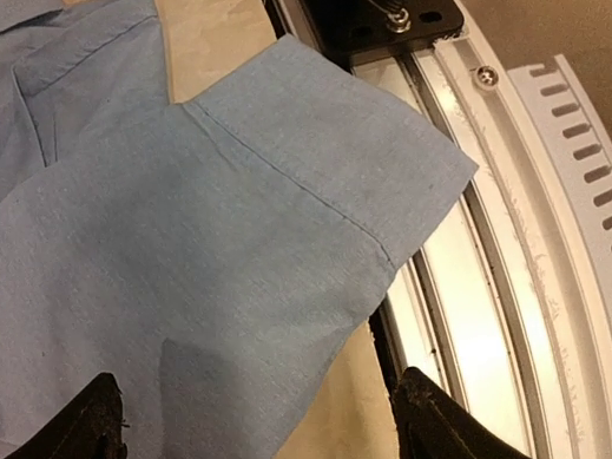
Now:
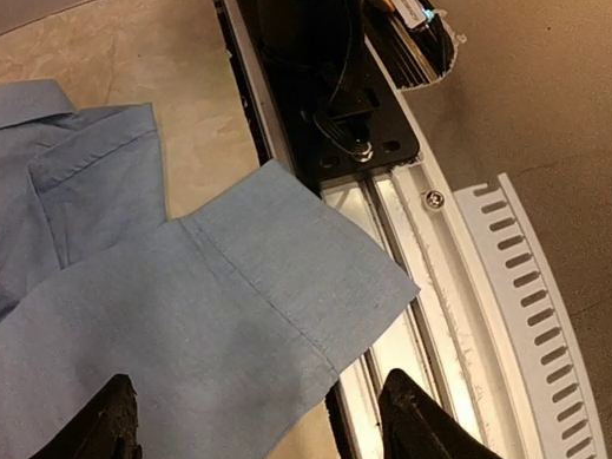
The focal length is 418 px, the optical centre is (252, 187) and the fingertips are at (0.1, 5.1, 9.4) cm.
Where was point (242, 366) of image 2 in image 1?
[270, 263]
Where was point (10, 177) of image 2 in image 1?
out of view
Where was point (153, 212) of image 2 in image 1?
[153, 101]
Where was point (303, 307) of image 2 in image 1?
[343, 186]
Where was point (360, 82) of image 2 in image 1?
out of view
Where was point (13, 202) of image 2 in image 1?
out of view
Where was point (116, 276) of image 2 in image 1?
[104, 171]
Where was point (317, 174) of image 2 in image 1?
[347, 46]
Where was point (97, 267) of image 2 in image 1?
[81, 163]
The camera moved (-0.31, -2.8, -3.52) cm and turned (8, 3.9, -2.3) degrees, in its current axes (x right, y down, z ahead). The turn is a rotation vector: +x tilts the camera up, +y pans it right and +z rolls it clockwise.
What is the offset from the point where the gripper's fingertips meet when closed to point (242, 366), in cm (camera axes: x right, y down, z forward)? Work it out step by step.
Same point in image 1: (270, 263)
Lens distortion: too large to triangulate
Depth by eye ≈ 16.7 cm
Right of the camera ≈ -0.4 cm
Down from the camera ≈ 7.6 cm
From the fingertips = (right, down, depth) - fingertips = (-0.4, 7.6, 16.7) - (0.1, 5.1, 9.4) = (-0.5, 2.5, 7.3) cm
Between the fingers? no
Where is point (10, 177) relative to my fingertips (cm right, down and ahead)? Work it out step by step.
Same point in image 1: out of view, so can't triangulate
Depth by eye ≈ 22.6 cm
Right of the camera ≈ -14.8 cm
Down from the camera ≈ -0.6 cm
From the fingertips = (right, down, depth) - fingertips = (-14.8, -0.6, 22.6) - (0.1, 5.1, 9.4) = (-14.9, -5.7, 13.2) cm
Between the fingers? no
